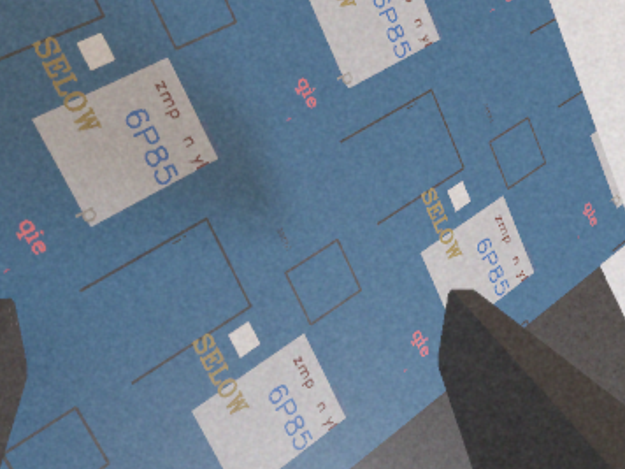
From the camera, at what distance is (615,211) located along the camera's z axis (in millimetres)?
184

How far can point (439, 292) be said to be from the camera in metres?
0.155

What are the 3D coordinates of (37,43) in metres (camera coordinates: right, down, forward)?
(-0.049, -0.034, 0.110)

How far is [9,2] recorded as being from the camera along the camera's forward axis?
107 mm

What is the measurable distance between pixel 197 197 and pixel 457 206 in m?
0.065

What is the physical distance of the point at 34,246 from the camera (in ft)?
0.362

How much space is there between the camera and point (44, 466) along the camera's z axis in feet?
0.369

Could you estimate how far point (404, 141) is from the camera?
5.88 inches

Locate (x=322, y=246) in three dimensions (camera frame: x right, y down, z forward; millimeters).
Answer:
(2, 3, 139)

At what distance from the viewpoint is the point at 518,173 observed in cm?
16.7

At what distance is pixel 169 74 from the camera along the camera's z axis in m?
0.122

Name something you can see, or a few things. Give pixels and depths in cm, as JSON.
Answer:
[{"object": "book", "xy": [113, 151], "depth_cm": 11.7}]
